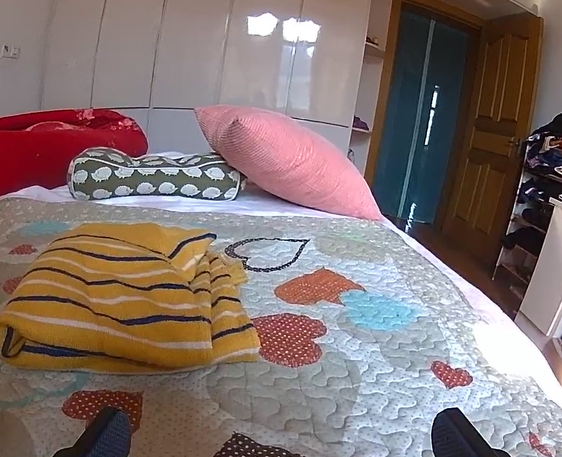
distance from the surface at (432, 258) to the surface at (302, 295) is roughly 325 millimetres
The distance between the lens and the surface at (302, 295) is 424 millimetres.
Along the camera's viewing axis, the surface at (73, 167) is 719 millimetres out.
